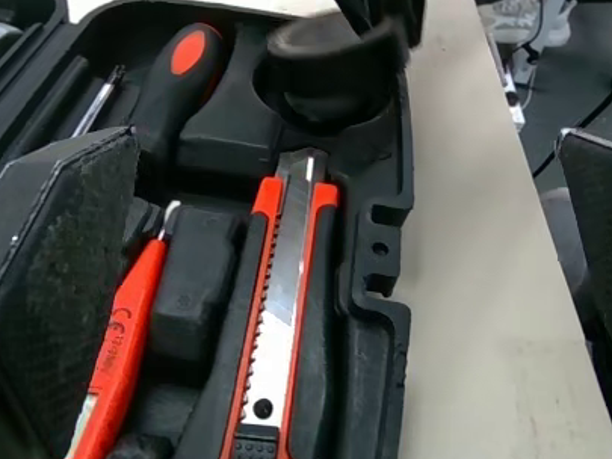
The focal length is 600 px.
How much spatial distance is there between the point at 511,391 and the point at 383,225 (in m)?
0.07

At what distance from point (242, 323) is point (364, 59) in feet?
0.37

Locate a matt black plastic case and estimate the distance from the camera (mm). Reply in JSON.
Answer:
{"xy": [386, 266], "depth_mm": 193}

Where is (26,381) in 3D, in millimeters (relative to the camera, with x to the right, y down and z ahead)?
(-29, 15, 62)

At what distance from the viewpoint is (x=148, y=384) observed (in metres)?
0.18

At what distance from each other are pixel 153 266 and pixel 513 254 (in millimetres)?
143

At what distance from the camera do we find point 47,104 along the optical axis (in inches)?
9.02

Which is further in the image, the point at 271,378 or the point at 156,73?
the point at 156,73

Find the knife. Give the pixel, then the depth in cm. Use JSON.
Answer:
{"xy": [278, 332], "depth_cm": 18.1}

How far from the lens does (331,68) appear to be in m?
0.23

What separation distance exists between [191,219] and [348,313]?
0.06m

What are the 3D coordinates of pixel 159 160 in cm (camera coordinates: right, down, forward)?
(-5.5, -2.6, 22.3)

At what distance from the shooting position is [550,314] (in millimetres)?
225

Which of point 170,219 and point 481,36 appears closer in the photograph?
point 170,219

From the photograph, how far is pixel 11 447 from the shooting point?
64 millimetres

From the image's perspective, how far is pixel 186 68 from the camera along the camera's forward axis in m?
0.24

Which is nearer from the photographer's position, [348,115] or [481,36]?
[348,115]

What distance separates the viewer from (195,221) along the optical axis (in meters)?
0.21

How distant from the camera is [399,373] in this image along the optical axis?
178mm
